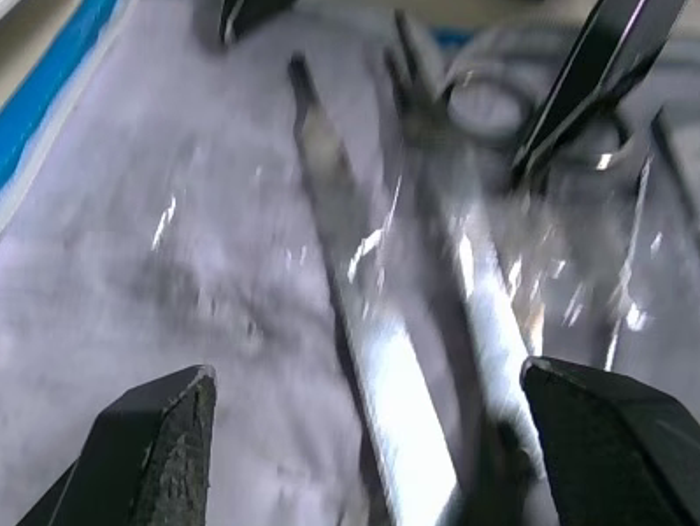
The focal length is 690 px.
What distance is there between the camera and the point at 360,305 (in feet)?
0.384

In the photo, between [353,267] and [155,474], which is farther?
[353,267]

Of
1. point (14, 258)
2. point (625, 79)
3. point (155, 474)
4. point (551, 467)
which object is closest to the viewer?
point (155, 474)

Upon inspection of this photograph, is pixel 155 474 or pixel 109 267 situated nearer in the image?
pixel 155 474

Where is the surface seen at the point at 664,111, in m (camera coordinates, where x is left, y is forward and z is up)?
(-0.071, 0.162, 0.034)

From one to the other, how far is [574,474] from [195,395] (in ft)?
0.149

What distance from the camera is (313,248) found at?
0.126 metres

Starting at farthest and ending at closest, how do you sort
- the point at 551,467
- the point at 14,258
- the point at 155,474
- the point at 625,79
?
the point at 625,79 > the point at 14,258 > the point at 551,467 > the point at 155,474

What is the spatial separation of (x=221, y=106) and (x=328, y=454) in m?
0.084

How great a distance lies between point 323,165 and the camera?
142mm

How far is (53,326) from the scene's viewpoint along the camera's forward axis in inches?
4.19

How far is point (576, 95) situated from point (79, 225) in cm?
9.9

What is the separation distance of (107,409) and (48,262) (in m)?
0.050

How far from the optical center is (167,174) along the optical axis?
13.3 cm

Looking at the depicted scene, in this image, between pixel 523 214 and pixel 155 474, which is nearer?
pixel 155 474

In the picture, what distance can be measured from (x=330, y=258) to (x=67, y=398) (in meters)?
0.050

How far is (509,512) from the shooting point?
0.097 meters

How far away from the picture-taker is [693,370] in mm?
118

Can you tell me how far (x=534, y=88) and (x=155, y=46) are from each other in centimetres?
9.0

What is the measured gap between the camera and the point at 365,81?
0.544 feet

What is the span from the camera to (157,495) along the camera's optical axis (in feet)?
0.212

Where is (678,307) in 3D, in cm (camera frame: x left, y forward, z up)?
(-5.8, 12.6, -0.8)

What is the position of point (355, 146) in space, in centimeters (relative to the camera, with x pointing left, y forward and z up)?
(-0.1, 14.8, 2.4)
